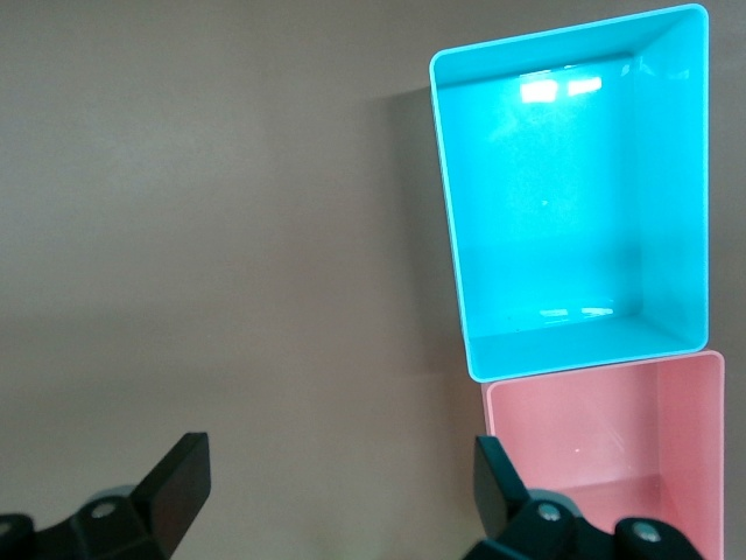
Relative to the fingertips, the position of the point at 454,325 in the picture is higher.
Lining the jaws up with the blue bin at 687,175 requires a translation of 316 millimetres right and 131 millimetres up.
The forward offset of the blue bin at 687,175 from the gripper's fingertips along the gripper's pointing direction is 284 millimetres.
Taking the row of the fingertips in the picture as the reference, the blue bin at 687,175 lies above it.
